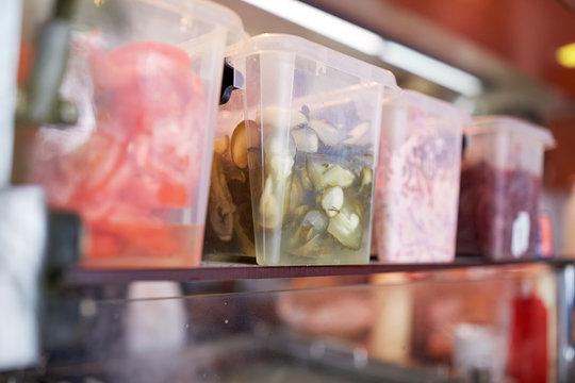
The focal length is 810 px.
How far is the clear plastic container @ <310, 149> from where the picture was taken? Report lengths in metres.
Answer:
0.649 metres.
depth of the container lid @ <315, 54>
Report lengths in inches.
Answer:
25.3 inches.
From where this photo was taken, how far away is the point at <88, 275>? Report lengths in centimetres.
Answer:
51.4 centimetres.
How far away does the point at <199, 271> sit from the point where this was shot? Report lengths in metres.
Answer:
0.577 metres.
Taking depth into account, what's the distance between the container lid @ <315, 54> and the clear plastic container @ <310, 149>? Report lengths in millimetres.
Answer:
75 millimetres.
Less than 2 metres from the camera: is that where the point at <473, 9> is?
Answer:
Yes.
